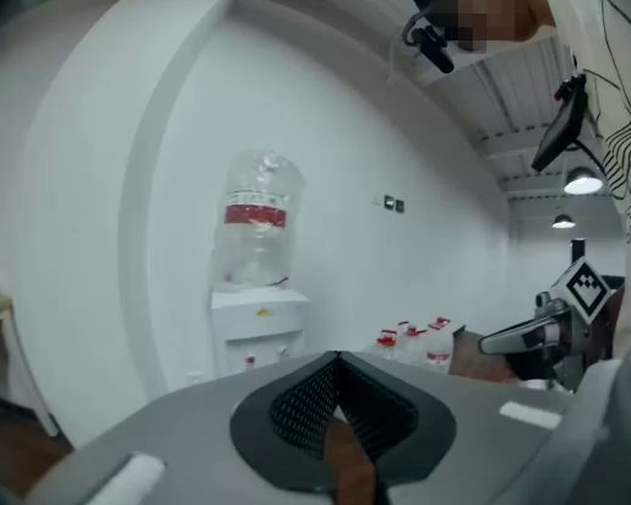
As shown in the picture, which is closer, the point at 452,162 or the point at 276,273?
the point at 276,273

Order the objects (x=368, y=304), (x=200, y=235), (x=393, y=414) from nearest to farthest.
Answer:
(x=393, y=414), (x=200, y=235), (x=368, y=304)

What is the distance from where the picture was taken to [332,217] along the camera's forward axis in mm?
971

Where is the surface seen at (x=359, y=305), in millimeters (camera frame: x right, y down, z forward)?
(269, 327, 1079)

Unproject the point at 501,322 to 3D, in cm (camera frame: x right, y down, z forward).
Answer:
(387.6, 141.9, 259.5)

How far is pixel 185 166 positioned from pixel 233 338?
693 mm

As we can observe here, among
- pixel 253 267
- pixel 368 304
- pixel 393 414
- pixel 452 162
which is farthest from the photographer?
pixel 452 162

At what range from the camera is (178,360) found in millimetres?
679

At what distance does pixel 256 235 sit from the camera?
0.60 metres

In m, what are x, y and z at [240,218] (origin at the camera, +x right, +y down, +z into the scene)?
(-0.243, -0.111, 0.585)

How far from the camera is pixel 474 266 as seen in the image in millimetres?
1837

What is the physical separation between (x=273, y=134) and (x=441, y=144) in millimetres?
1598

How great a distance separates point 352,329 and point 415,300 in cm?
64.7

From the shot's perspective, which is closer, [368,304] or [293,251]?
[293,251]

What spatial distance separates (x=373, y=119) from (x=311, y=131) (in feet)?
1.65

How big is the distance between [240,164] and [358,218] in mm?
686

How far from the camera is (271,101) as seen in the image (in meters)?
0.78

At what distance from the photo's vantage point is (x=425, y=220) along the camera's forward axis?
1330 millimetres

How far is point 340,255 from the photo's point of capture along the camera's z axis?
1003mm

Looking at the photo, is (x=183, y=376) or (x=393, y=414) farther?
(x=183, y=376)

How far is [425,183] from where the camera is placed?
131.8 centimetres

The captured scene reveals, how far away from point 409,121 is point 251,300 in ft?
5.51

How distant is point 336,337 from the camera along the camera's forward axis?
101.5cm
